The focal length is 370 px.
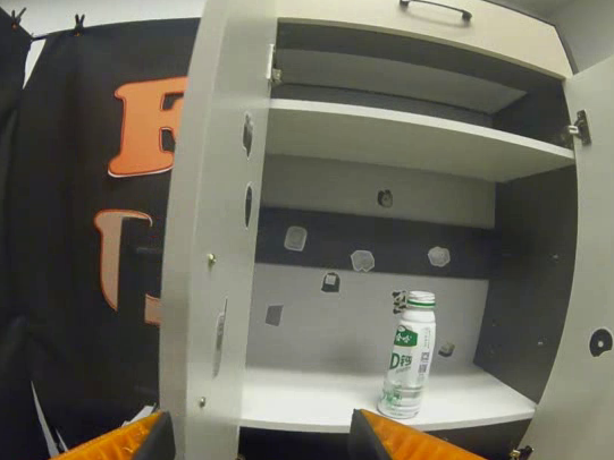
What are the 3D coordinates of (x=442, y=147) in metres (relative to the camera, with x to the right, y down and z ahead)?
(0.214, -0.147, 0.533)

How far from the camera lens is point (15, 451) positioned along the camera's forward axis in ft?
1.780

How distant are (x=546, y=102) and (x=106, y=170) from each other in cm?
98.4

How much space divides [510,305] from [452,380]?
0.639 feet

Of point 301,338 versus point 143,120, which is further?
point 143,120

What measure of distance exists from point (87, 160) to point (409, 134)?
0.782 metres

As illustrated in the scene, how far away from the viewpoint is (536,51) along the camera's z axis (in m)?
0.449

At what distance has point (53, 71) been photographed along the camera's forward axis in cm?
81.5

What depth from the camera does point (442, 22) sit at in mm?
444

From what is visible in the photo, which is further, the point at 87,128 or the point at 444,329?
the point at 87,128

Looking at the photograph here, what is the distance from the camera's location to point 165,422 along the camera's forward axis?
127 mm

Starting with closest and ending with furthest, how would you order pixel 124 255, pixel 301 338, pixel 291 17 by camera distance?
pixel 291 17 < pixel 301 338 < pixel 124 255

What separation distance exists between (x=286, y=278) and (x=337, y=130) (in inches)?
12.90

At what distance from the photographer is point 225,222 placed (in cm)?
22.2

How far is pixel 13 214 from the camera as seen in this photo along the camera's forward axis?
2.328 ft

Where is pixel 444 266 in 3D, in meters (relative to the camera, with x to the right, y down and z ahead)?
(0.283, 0.082, 0.706)

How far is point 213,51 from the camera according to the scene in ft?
0.545

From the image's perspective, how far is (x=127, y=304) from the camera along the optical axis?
80.1 cm

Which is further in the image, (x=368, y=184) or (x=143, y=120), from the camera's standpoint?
(x=143, y=120)

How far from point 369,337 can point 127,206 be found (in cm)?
65.4

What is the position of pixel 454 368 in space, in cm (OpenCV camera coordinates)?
(31.5, 31.9, 66.3)

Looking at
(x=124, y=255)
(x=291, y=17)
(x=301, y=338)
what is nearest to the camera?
(x=291, y=17)

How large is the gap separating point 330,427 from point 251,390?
15.1cm
